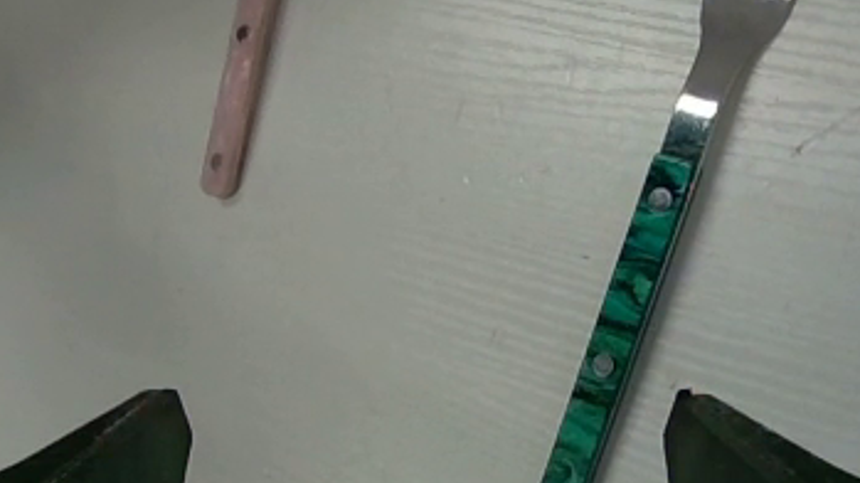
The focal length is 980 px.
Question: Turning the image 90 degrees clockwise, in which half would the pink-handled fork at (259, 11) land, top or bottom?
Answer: top

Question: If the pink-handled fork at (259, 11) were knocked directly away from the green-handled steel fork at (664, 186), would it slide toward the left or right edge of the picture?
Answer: left

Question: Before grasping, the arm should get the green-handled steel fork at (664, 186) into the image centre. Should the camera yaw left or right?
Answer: right

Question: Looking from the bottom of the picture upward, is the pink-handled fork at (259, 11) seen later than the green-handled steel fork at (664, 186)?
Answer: yes

